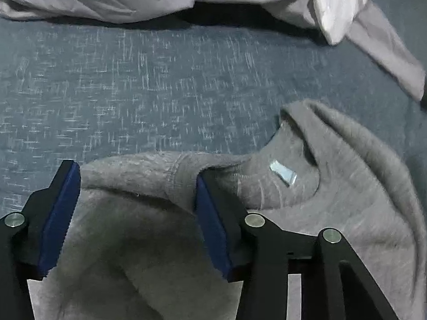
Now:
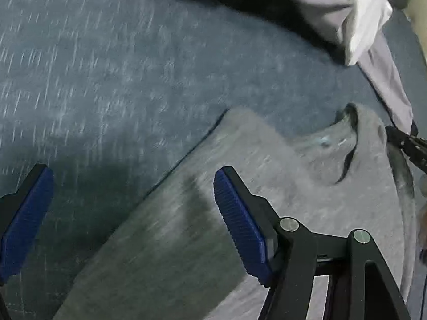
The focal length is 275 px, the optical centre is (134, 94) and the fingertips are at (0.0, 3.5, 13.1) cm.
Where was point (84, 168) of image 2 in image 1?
[88, 149]
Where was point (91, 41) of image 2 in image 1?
[90, 71]
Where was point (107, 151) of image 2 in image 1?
[104, 138]
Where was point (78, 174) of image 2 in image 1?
[84, 153]
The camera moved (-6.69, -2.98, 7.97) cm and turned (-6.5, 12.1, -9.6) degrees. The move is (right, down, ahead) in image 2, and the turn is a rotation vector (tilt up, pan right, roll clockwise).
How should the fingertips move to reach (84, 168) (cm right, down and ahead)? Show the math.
In image 1: (88, 149)
Lens distortion: small
Without the rotation = (88, 149) rotated by (6.5, -12.1, 9.6) degrees = (20, 106)
Disparity in x = 20 − 84 = -64 px
Pixels from centre = 20 − 134 = -114 px
Depth = (focal length × move right − pixels from centre × move ahead) / disparity = (275 × (-6.69) − (-114) × 7.97) / (-64) = (-1839.75 − (-908.58)) / (-64) = -931.17 / (-64) = 14.5 cm
Right of the camera ≈ -2.7 cm
Down from the camera ≈ 4.1 cm
Offset = (right, down, depth) − fingertips = (-2.7, 4.1, 14.5) − (0.0, 3.5, 13.1) = (-2.7, 0.6, 1.4) cm
Is that point where the fingertips would close? maybe
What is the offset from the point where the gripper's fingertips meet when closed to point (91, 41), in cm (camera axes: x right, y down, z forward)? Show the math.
In image 1: (90, 71)
Lens distortion: small
Without the rotation = (90, 71) rotated by (6.5, -12.1, 9.6) degrees = (34, 24)
Disparity in x = 34 − 91 = -57 px
Pixels from centre = 34 − 134 = -100 px
Depth = (focal length × move right − pixels from centre × move ahead) / disparity = (275 × (-6.69) − (-100) × 7.97) / (-57) = (-1839.75 − (-797)) / (-57) = -1042.75 / (-57) = 18.3 cm
Right of the camera = (x − centre x) × depth / focal length = (91 − 134) × 18.3 / 275 = -2.9 cm
Down from the camera = (y − centre y) × depth / focal length = (41 − 94) × 18.3 / 275 = -3.5 cm
Offset = (right, down, depth) − fingertips = (-2.9, -3.5, 18.3) − (0.0, 3.5, 13.1) = (-2.9, -7.0, 5.2) cm
Is that point where the fingertips would close? no
